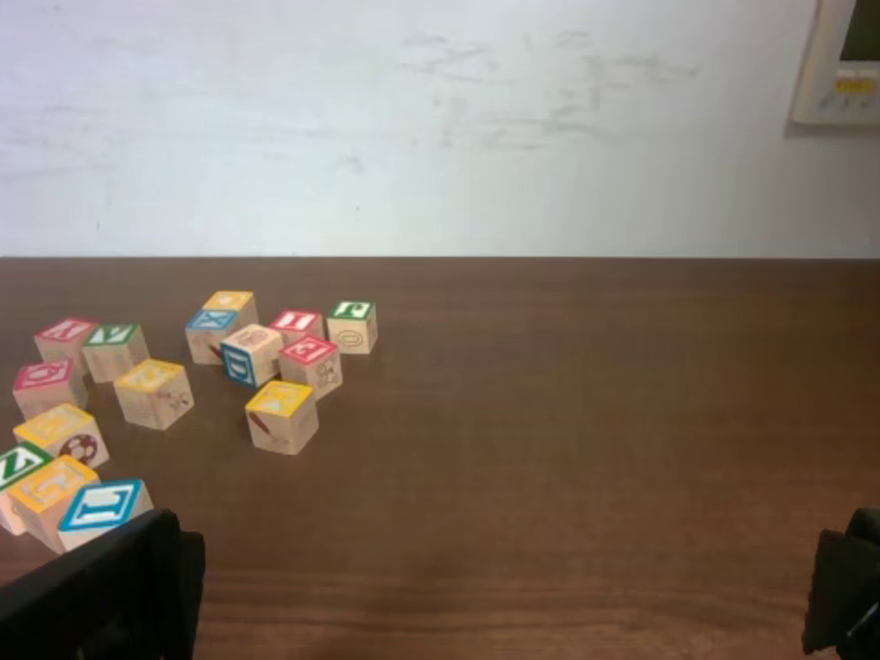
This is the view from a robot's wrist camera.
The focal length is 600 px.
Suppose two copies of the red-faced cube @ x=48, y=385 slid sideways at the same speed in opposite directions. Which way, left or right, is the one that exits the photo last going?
right
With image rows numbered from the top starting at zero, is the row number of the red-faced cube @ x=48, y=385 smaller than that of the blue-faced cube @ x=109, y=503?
yes
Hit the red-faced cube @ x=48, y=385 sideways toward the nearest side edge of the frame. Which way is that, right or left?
left
